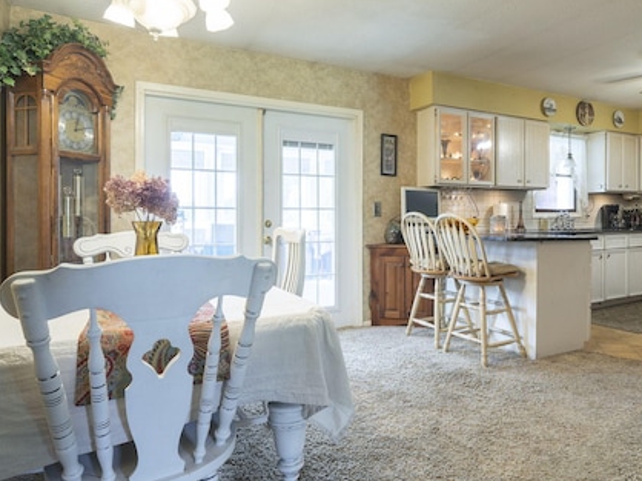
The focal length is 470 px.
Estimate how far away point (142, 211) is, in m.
1.825
